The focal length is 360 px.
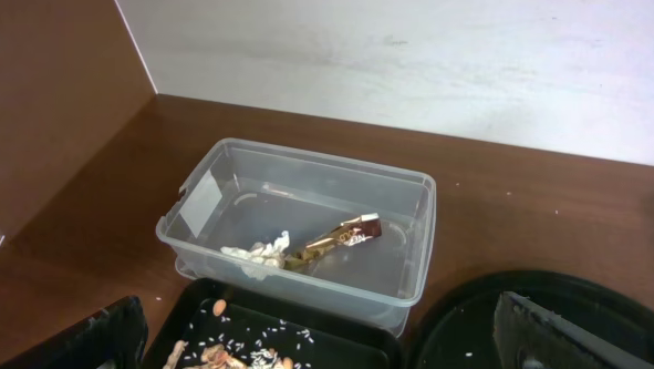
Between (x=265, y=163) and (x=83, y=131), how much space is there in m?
0.371

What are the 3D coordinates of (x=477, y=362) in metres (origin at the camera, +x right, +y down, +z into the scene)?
(0.171, 0.203, 0.407)

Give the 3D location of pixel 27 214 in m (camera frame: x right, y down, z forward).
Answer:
(-0.485, 0.048, 0.569)

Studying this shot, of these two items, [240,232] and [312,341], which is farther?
[240,232]

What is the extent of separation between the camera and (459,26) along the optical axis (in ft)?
1.750

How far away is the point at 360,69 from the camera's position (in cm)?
62.9

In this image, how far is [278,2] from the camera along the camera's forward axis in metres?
0.582

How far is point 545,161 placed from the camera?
2.044 feet

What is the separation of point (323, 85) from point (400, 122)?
16.0cm

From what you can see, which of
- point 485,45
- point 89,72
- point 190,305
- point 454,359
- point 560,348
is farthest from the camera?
point 89,72

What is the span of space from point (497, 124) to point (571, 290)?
300 millimetres

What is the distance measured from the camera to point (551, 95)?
570mm

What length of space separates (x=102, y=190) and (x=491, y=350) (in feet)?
2.105

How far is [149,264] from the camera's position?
20.20 inches

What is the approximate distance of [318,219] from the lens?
54.8cm

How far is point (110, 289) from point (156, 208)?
14.3cm

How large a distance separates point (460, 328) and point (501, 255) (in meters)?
0.133

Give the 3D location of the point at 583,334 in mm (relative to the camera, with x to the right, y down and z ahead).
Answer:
(50, 29, 70)

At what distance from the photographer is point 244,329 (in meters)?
0.441

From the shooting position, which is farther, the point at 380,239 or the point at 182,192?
the point at 380,239

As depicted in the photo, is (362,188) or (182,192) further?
(362,188)

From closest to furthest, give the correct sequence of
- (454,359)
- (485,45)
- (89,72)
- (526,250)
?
1. (454,359)
2. (526,250)
3. (485,45)
4. (89,72)

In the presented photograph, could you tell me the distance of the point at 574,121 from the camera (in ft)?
1.935
